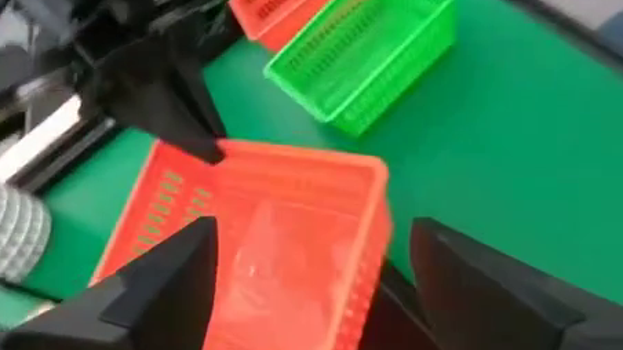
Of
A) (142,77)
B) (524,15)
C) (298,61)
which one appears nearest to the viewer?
(142,77)

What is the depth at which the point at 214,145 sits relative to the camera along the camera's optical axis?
241 millimetres

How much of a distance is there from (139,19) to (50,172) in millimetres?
495

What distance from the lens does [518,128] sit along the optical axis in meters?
0.348

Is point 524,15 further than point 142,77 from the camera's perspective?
Yes

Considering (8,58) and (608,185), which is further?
(608,185)

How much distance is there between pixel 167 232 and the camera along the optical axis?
27.0 centimetres

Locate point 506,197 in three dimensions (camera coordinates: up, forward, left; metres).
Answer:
(-0.016, 0.328, -0.137)

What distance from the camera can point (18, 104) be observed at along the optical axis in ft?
0.638

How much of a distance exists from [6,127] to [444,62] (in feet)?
1.130

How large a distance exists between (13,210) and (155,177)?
1.258 ft

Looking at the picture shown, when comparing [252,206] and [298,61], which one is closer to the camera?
[252,206]

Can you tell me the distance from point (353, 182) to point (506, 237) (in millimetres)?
158

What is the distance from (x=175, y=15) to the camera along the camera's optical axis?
0.242 meters

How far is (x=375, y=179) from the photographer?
0.612ft

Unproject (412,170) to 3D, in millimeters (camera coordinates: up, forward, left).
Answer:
(4, 372, -81)

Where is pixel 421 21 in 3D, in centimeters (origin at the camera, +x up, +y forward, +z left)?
(14.7, 43.3, -10.4)

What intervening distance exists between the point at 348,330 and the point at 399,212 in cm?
18.2

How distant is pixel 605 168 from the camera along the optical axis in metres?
0.308

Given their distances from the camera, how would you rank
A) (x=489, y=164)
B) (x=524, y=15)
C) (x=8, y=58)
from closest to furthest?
(x=8, y=58) → (x=489, y=164) → (x=524, y=15)

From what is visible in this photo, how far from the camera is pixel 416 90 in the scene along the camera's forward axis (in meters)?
0.407

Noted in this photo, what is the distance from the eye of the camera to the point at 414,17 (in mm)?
439

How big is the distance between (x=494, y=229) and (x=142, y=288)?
11.68 inches
